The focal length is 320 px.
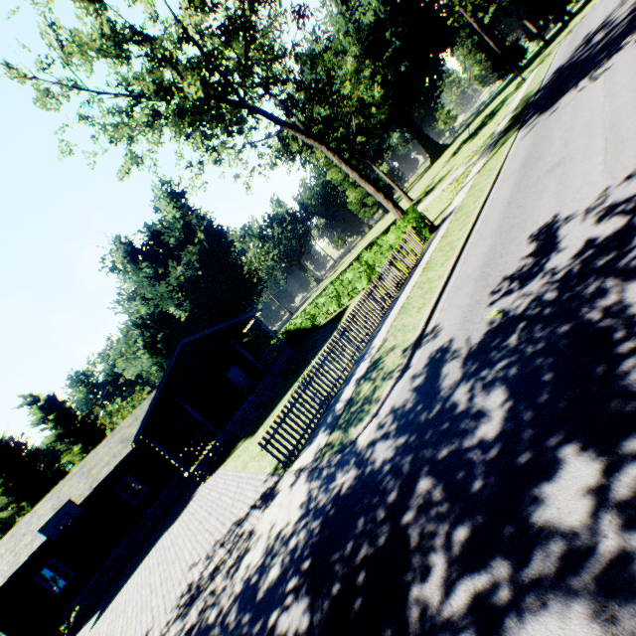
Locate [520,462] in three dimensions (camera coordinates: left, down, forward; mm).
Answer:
(-2472, 1767, 3887)

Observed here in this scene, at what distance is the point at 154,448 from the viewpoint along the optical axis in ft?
71.2

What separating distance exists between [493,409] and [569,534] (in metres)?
1.98

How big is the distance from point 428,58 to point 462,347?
274 ft

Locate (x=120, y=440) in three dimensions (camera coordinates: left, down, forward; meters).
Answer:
(13.90, 8.65, 22.41)

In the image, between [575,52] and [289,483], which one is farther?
[575,52]

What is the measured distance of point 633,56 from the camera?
39.5 feet

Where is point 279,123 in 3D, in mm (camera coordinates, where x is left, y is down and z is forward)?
(2275, -11551, 18906)

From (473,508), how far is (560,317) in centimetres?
332

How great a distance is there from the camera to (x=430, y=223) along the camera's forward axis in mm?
17891

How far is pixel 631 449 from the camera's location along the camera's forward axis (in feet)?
10.1

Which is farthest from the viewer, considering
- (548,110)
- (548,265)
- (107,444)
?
(107,444)

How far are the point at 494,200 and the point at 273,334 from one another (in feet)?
52.2

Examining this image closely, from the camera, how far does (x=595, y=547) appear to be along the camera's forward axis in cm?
277

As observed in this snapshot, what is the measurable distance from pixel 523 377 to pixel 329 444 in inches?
202

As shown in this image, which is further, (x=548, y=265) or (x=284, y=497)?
(x=284, y=497)

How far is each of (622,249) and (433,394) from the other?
390 centimetres

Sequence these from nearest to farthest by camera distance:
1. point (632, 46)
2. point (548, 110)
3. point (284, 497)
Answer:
point (284, 497) < point (632, 46) < point (548, 110)

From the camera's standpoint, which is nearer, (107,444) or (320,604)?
(320,604)

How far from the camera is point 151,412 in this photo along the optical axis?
59.3ft

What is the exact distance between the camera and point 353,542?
17.0 feet

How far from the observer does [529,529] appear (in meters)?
3.29

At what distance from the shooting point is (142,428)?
17172 millimetres
